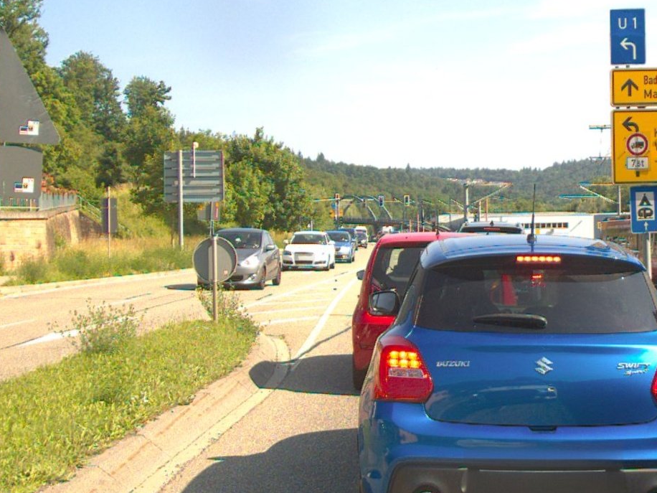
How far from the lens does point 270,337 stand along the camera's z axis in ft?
53.4

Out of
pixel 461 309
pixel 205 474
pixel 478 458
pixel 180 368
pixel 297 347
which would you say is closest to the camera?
pixel 478 458

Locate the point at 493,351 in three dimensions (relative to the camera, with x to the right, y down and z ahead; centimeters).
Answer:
(74, 45, 520)

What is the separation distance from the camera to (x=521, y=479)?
5186 mm

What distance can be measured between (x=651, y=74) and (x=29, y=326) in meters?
10.7

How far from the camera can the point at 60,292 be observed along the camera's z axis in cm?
2796

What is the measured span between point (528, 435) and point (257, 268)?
24.2 metres

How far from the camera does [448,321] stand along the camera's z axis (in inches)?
208

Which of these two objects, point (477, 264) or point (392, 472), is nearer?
point (392, 472)

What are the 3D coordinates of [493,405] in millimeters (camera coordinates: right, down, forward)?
(742, 683, 5175)

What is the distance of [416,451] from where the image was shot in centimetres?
520

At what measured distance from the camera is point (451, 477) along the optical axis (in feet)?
17.0

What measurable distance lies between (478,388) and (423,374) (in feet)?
0.86

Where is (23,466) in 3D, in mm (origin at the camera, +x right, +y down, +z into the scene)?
(-1710, 1178, 6750)

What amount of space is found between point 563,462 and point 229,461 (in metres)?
3.23

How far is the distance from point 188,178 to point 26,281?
32.8 meters

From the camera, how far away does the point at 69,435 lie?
7.62m

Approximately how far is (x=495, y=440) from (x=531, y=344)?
0.44 meters

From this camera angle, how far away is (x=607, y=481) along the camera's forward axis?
5.06m

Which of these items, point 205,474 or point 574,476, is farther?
point 205,474

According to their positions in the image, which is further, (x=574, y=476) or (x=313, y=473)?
(x=313, y=473)

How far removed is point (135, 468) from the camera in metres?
7.24

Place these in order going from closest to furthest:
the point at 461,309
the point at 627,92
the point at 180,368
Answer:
the point at 461,309 → the point at 180,368 → the point at 627,92
